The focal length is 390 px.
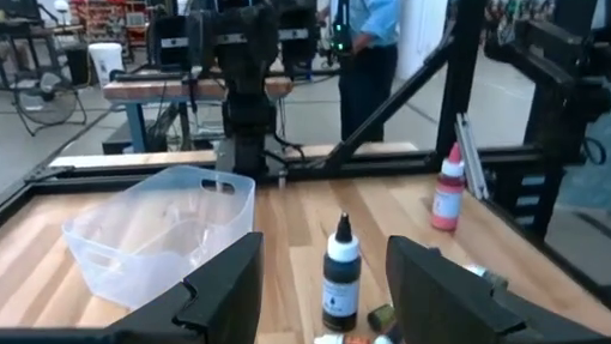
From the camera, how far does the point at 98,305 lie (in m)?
0.406

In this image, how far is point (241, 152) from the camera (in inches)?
26.64

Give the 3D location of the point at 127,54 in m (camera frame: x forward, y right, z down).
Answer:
(4.704, -2.163, -1.424)

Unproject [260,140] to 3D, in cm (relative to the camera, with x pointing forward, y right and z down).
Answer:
(67.6, -7.8, -5.3)

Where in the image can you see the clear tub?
(162,237)

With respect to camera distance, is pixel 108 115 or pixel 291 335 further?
pixel 108 115

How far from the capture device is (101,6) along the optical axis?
4468 millimetres

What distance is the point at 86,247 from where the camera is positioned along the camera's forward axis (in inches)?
14.86

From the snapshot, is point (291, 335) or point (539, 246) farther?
point (539, 246)

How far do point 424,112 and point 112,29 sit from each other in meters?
3.702

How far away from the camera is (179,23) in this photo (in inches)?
18.11

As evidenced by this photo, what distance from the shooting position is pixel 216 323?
0.064 metres

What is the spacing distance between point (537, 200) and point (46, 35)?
17.195 feet

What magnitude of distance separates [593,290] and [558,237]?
2127mm

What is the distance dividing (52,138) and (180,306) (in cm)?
410.5

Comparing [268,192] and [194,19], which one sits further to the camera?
[268,192]

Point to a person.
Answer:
(373, 16)

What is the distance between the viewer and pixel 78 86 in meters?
4.632

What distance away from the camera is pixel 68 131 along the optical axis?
3671mm
